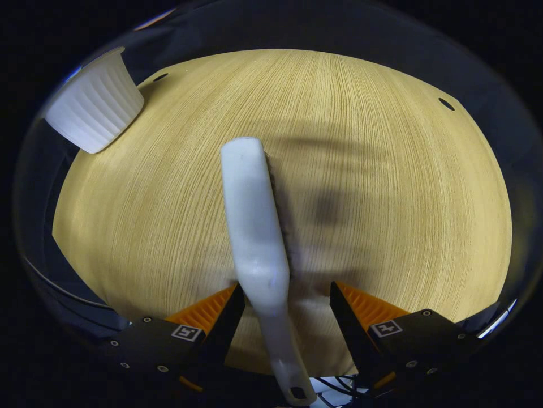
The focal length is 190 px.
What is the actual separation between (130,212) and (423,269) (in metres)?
0.309

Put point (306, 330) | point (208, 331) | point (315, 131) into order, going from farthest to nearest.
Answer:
point (315, 131), point (306, 330), point (208, 331)

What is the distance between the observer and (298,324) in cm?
11.8

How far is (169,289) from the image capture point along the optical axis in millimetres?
133

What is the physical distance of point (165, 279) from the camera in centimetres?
13.6

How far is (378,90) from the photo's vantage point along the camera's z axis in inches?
6.84

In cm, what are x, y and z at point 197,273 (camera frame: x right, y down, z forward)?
(-6.5, 6.7, 13.6)

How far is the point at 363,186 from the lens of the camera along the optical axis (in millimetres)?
141

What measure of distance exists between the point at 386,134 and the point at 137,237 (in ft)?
0.961

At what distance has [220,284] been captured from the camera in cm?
13.3

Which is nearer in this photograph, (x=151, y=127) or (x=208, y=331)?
(x=208, y=331)

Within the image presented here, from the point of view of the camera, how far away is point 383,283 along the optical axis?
117 mm

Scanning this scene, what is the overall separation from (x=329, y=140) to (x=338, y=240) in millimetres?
104

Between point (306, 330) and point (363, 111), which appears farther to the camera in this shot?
point (363, 111)

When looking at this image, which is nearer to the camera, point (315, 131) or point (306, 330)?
point (306, 330)

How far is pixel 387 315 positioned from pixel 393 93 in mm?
302

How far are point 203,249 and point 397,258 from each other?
0.546 feet

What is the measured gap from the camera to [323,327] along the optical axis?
114 millimetres

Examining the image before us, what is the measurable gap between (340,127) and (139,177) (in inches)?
9.02

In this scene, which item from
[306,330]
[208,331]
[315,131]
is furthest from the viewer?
[315,131]

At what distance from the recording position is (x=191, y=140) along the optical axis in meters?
0.172

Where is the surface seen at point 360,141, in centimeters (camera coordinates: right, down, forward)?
(8.6, -7.0, 15.3)

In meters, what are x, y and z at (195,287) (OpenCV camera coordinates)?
(-0.067, 0.082, 0.133)
